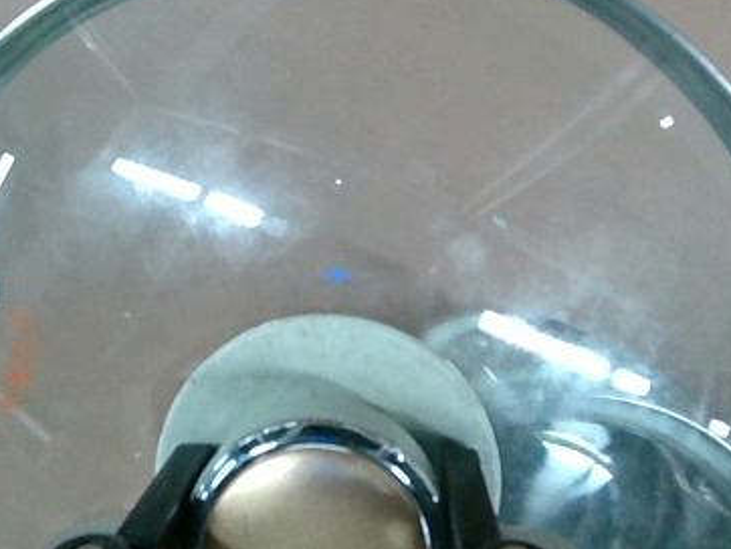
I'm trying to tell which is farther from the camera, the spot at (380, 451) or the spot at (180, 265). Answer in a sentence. The spot at (180, 265) sits farther back.
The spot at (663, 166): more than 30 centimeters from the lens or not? no
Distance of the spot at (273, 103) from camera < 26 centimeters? yes
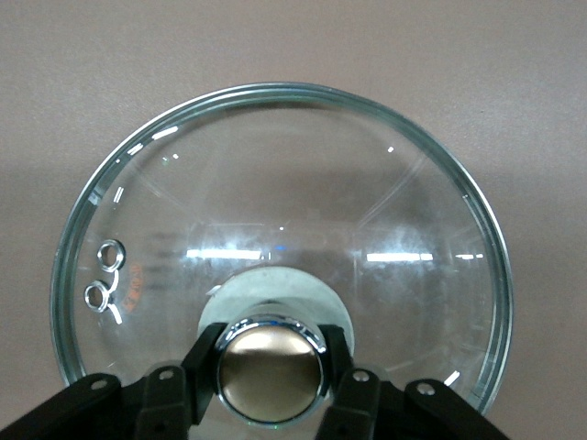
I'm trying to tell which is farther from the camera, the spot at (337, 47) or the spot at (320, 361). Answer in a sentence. The spot at (337, 47) sits farther back.
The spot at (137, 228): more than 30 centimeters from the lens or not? no
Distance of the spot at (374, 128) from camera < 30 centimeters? yes
